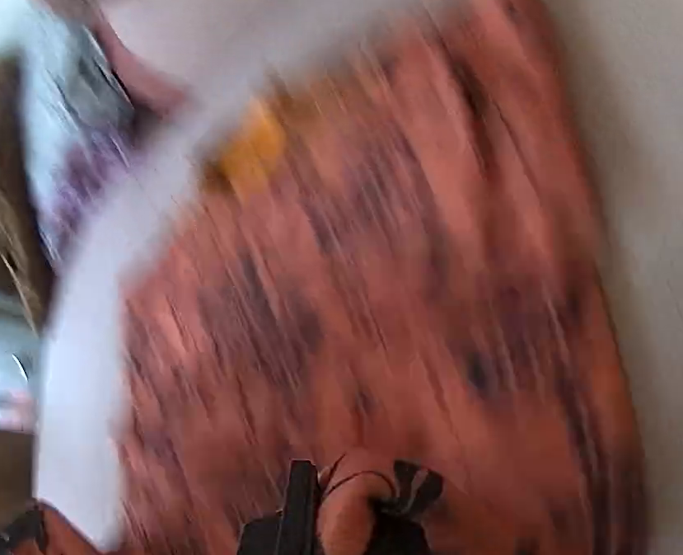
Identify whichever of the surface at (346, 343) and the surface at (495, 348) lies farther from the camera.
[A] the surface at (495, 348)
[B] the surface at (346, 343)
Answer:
B
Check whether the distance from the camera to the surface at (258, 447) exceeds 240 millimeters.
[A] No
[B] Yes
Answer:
B
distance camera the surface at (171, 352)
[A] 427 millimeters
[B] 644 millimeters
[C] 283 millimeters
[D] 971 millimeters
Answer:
A
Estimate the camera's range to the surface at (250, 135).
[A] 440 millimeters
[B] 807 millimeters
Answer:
A
